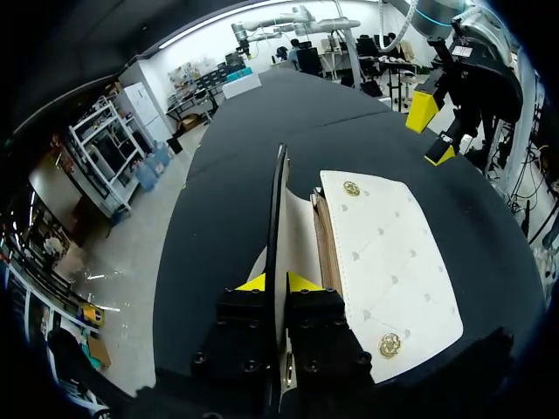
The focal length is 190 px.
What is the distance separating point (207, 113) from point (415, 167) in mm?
5199

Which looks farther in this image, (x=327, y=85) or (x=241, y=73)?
(x=241, y=73)

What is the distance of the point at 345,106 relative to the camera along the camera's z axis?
0.532m

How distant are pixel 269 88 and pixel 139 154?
3.559 metres

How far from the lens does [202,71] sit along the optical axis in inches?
149.70

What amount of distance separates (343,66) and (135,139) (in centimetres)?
559.3

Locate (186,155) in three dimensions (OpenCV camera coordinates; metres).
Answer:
(-1.745, -0.981, 3.072)

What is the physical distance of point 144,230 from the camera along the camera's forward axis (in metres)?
1.978

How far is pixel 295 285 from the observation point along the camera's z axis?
0.096m

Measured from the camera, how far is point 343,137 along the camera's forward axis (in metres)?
0.403

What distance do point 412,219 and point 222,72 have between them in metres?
5.327

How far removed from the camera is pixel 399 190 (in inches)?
9.73

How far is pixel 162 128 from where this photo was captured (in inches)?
151.16

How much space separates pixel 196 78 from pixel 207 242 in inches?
223.08

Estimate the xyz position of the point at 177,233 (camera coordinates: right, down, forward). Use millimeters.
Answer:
(-222, 56, 359)

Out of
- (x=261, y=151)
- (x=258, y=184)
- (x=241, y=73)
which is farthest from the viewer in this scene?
(x=241, y=73)

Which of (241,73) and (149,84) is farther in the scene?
(149,84)

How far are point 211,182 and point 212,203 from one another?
8.5 cm

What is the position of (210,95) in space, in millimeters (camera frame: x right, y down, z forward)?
(-1831, -3012, 4050)

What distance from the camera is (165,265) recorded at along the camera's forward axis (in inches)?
12.12

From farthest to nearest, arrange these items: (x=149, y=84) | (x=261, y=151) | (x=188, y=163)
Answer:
(x=149, y=84) → (x=188, y=163) → (x=261, y=151)

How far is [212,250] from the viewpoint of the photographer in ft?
0.979

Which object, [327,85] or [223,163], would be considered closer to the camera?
[223,163]
